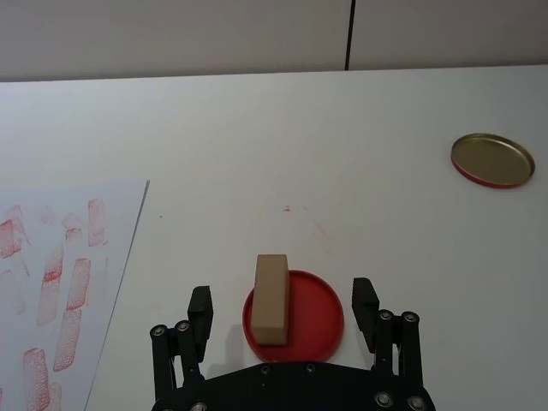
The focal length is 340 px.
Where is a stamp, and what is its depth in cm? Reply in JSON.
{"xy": [271, 298], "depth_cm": 18.7}
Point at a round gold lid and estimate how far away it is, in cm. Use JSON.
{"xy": [492, 159], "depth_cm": 28.3}
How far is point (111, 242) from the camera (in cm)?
26.6
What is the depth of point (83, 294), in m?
0.242
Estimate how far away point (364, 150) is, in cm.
30.4
